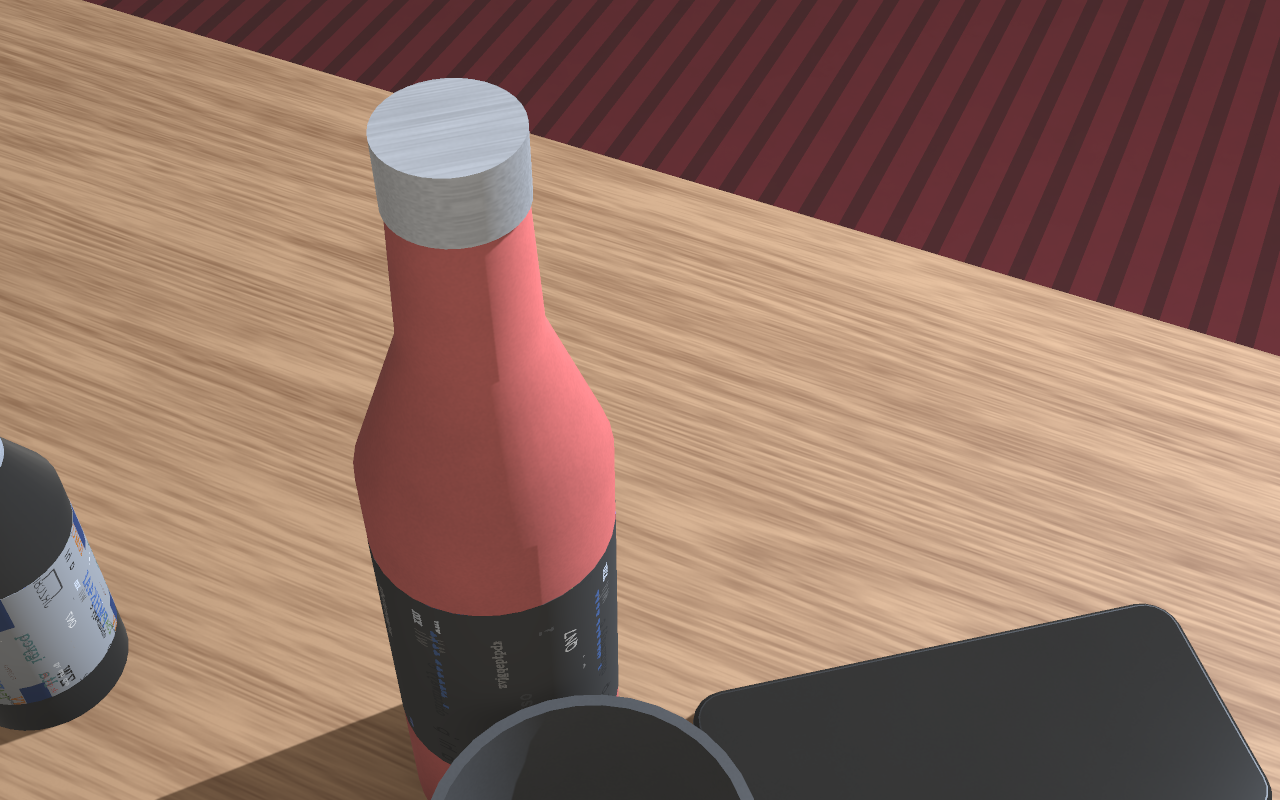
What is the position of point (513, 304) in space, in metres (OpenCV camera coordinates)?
(-0.025, -0.019, 0.305)

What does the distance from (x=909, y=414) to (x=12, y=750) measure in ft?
1.02

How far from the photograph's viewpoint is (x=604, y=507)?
0.35 meters

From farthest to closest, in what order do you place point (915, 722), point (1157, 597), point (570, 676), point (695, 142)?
point (695, 142) > point (1157, 597) > point (915, 722) > point (570, 676)

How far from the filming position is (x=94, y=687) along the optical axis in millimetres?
462

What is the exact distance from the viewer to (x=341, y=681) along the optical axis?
47.3cm

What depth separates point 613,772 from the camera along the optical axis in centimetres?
39.6

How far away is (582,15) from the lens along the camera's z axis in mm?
2238

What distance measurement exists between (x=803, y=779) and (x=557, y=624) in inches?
4.63

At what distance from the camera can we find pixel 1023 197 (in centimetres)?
196.8

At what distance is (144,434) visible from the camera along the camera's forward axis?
0.54 meters

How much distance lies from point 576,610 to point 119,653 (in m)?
0.18

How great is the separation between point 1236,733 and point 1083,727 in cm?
4.5

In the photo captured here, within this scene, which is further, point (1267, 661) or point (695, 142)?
point (695, 142)

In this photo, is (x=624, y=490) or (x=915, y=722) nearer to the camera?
(x=915, y=722)

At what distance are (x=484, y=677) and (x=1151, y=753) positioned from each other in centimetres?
20.5

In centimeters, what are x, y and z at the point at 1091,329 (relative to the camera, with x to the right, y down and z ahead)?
(16.9, -2.6, 57.6)

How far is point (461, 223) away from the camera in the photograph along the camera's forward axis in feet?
0.93

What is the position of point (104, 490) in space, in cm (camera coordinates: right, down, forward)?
(-18.2, 3.1, 52.3)

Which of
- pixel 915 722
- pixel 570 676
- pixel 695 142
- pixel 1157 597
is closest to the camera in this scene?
pixel 570 676

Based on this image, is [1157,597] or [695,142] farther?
[695,142]

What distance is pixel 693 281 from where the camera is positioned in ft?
1.94
